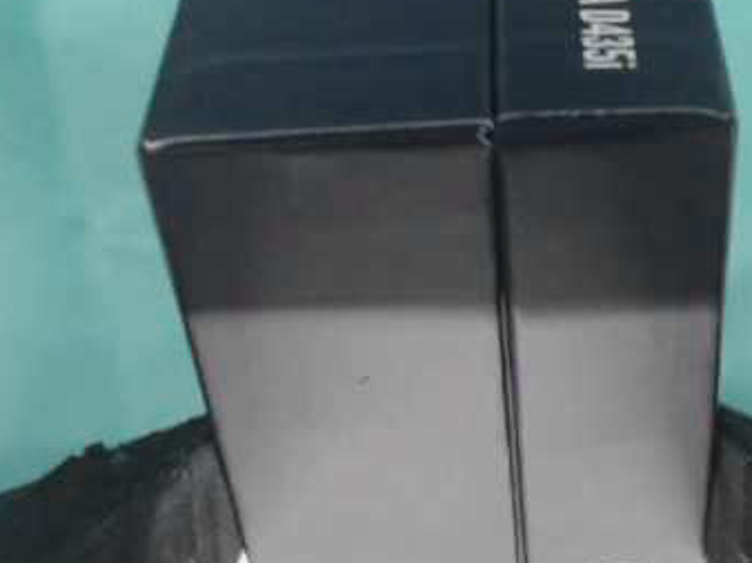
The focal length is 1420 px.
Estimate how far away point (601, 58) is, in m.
0.119
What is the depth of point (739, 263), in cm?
48.6
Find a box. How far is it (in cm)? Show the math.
Position in the image: (454, 417)
Opposite edges: (196, 364), (715, 364)
Size in pixels = 715 - 196 = 519 px
Real size ≈ 4.9 cm
Distance from the camera = focal length * real size / size in pixels = 1420 * 4.9 / 519 = 13.4 cm
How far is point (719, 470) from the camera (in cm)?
15.0
